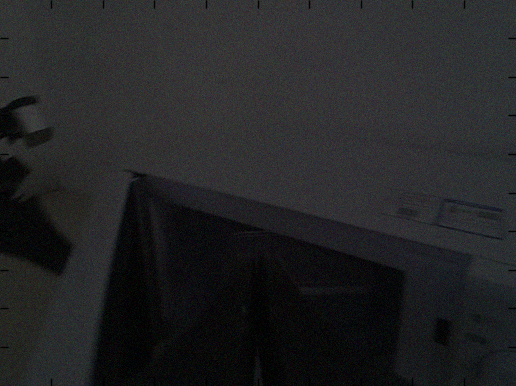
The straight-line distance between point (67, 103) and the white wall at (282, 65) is 22.6 inches.
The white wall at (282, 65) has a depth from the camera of 24.5 inches.
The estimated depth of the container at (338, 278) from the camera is 19.4 inches.
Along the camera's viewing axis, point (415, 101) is 21.1 inches out.
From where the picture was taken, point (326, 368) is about 2.5 inches away.
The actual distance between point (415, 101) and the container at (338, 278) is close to 10.2 inches.
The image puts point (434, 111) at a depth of 20.9 inches.
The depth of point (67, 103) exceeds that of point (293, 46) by 13.1 inches.
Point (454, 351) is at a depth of 11.2 inches.
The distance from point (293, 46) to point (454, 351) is 18.1 inches.
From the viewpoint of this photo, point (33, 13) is 35.1 inches away.
